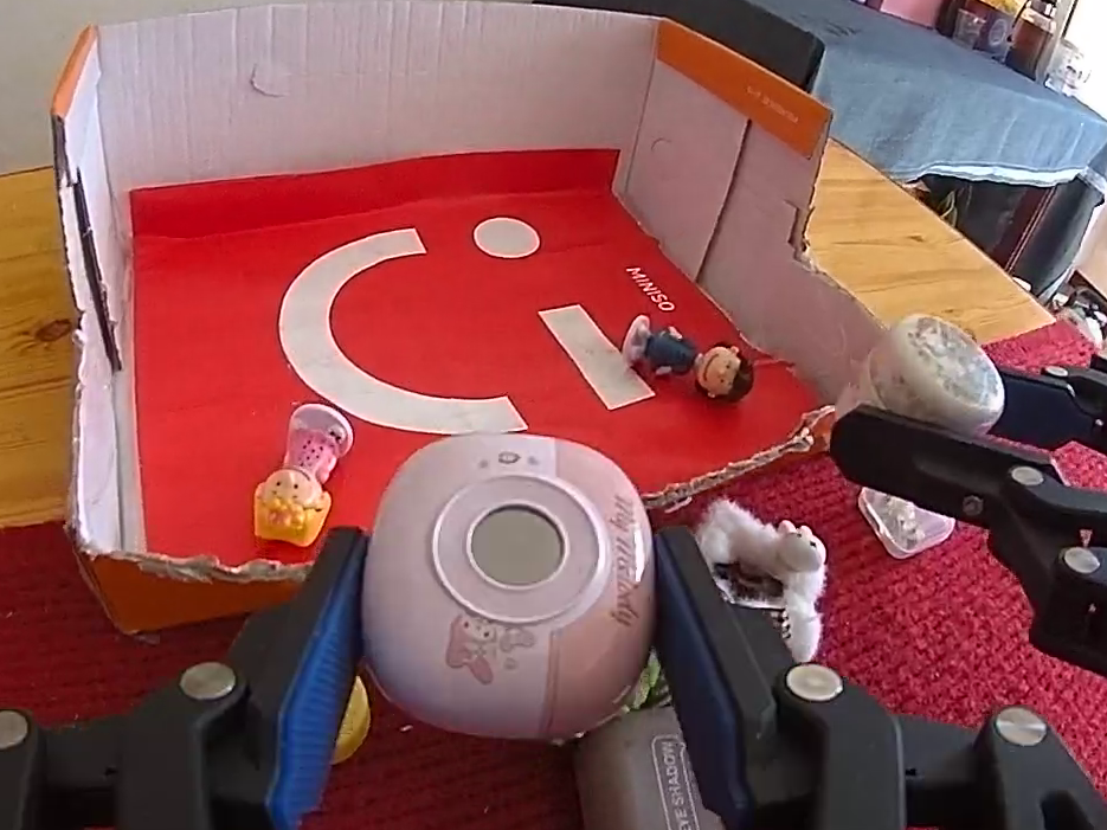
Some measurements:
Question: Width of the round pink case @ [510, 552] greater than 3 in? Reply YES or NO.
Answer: NO.

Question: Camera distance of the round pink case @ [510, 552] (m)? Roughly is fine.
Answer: 0.11 m or so.

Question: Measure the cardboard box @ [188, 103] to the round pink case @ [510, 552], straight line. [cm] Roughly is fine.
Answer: roughly 27 cm

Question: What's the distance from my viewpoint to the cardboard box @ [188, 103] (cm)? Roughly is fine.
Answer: Roughly 28 cm.

